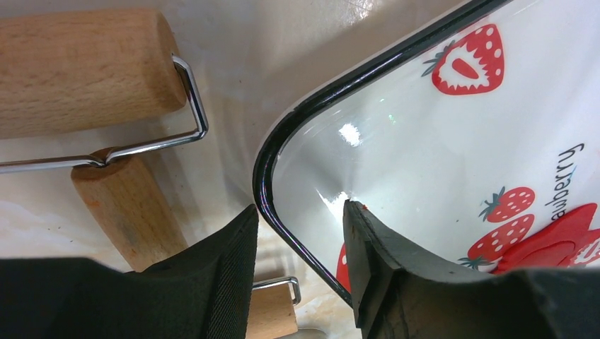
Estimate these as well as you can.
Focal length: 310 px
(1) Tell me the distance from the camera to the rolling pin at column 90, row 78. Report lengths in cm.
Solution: Around 7.2 centimetres.
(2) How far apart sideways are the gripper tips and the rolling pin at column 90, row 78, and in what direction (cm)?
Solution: Should be 5.1 centimetres left.
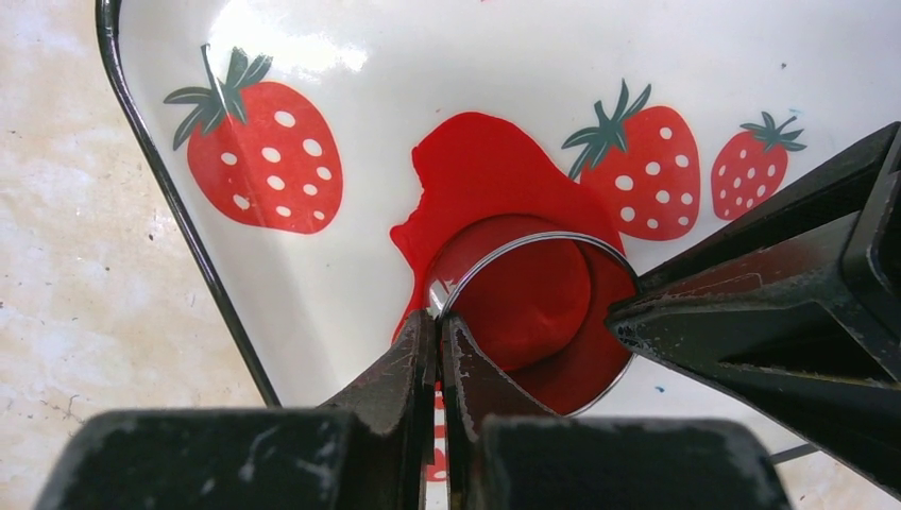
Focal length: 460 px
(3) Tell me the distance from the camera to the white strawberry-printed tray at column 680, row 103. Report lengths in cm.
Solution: Around 16.5 centimetres.
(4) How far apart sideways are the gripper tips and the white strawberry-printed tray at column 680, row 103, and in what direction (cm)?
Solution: Should be 8.7 centimetres right.
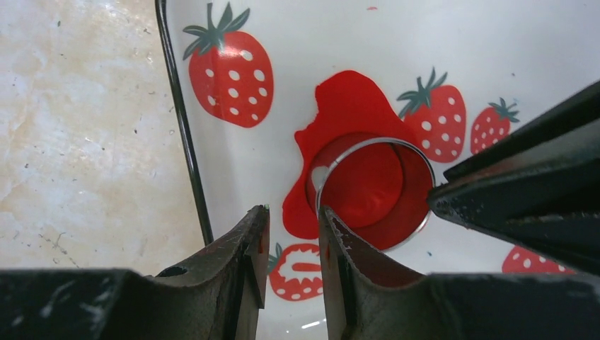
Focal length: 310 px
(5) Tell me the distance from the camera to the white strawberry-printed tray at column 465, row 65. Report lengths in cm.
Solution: Around 19.7 centimetres.
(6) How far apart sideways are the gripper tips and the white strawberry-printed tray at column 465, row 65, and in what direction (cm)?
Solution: Should be 11.2 centimetres right.
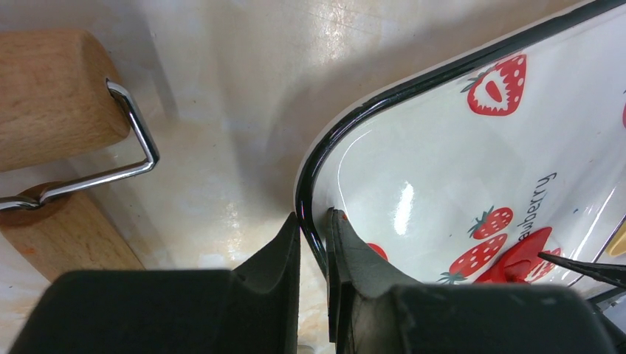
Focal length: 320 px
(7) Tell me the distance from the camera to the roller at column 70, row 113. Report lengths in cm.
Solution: Around 6.8 centimetres.
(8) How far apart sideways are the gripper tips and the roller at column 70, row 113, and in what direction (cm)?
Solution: Should be 5.3 centimetres left.
